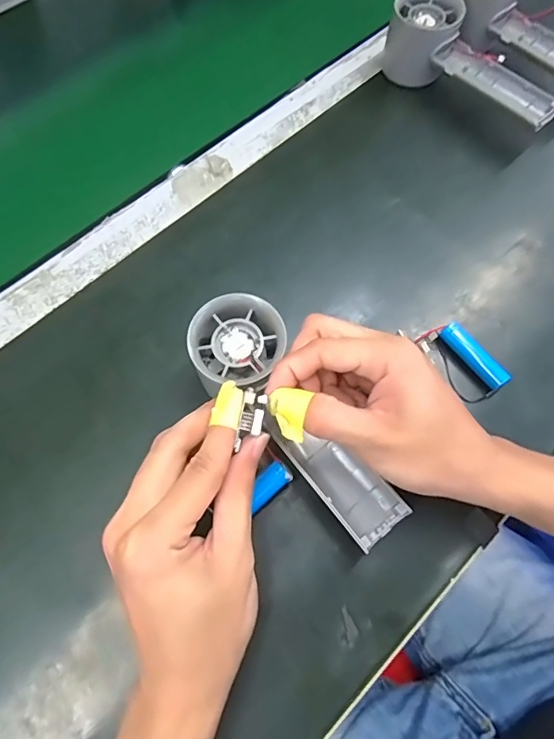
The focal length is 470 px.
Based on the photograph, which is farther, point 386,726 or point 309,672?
point 386,726

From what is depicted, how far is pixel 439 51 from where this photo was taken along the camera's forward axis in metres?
0.374

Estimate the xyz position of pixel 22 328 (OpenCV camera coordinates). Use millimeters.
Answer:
(-184, -30, 325)

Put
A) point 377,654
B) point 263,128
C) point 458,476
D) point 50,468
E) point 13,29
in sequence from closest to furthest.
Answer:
point 458,476 < point 377,654 < point 50,468 < point 263,128 < point 13,29

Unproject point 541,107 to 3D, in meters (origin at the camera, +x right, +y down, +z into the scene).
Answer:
(0.211, -0.210, 0.370)

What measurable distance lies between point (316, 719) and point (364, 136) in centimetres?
41.1

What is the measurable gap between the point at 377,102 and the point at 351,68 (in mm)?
45

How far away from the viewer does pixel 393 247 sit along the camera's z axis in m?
0.355

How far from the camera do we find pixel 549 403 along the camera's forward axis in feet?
1.052

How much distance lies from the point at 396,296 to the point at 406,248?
0.041 meters

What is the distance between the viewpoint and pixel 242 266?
350 mm

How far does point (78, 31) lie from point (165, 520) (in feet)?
4.072

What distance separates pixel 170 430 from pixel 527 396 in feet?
0.778

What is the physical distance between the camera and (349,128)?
0.396m

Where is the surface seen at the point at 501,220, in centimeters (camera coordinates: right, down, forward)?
(17.6, -11.9, 37.0)

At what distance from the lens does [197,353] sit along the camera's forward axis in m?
0.270

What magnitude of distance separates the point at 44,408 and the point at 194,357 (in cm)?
12.3

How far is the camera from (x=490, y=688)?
0.409 meters

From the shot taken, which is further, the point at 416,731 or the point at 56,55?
the point at 56,55

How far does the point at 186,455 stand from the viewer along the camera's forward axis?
234 mm

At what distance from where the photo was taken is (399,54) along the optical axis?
39.0 cm

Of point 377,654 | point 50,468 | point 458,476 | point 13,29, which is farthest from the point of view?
point 13,29
